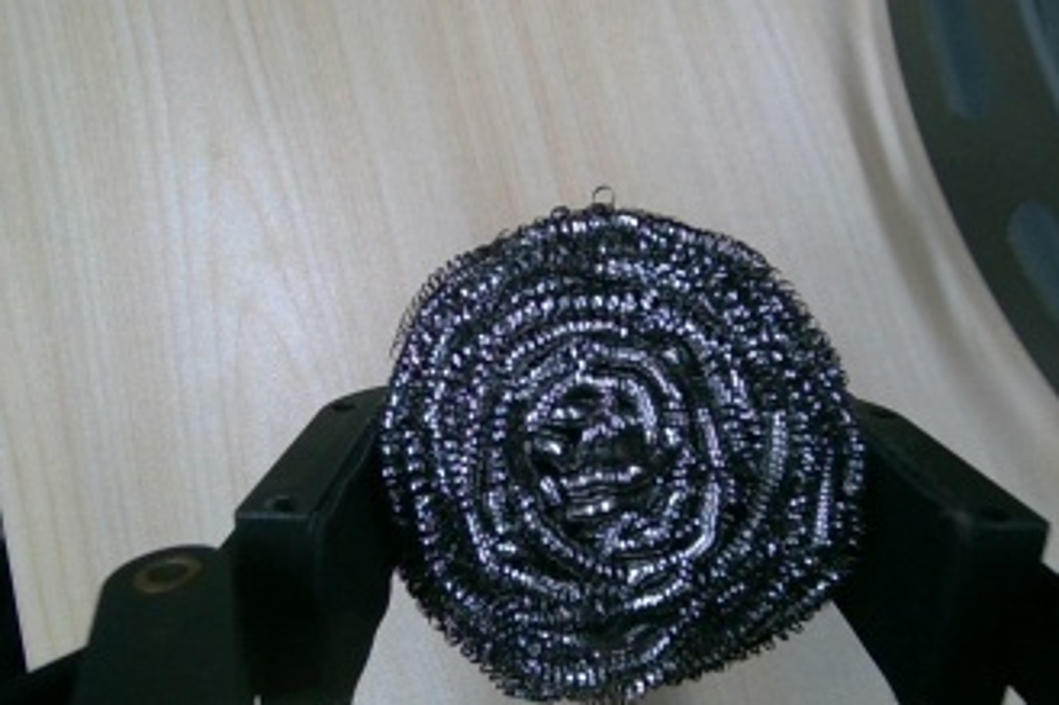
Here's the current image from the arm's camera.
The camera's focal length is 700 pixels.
Quick check: width of the round steel-wool scourer, in meters? Just the number.
0.045
What depth would a depth sensor at the camera report for the round steel-wool scourer, in meters? Just the number.
0.063
